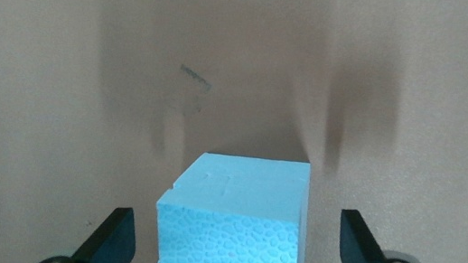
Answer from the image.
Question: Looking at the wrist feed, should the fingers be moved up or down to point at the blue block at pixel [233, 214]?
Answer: Up

